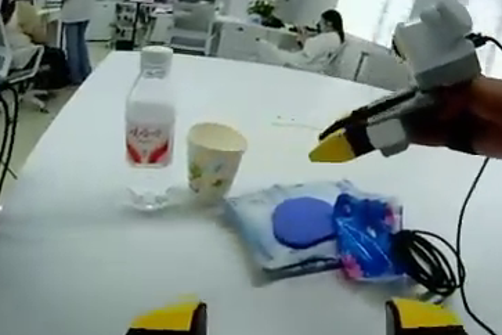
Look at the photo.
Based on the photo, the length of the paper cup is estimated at 3.6 inches.
